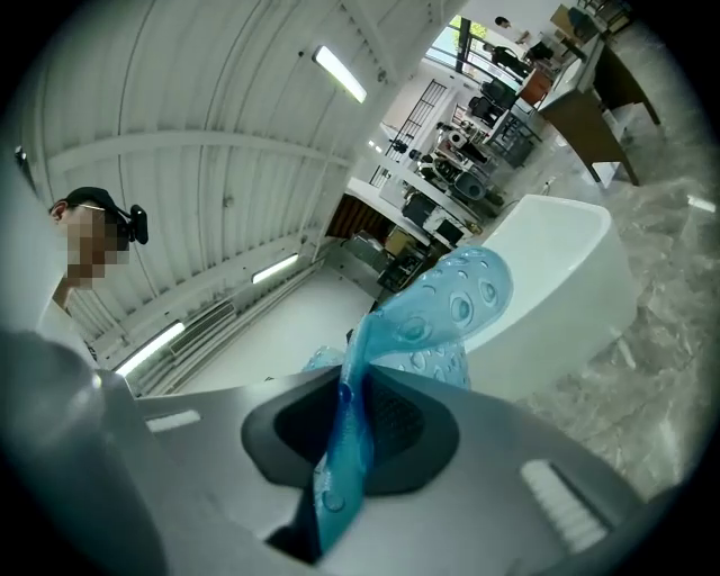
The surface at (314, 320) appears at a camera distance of 432 centimeters.
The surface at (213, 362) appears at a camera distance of 254 centimeters.
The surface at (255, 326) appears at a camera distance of 347 centimeters.
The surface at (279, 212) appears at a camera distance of 262 centimeters.
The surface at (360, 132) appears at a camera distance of 275 centimeters.
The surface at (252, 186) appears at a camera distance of 179 centimeters.
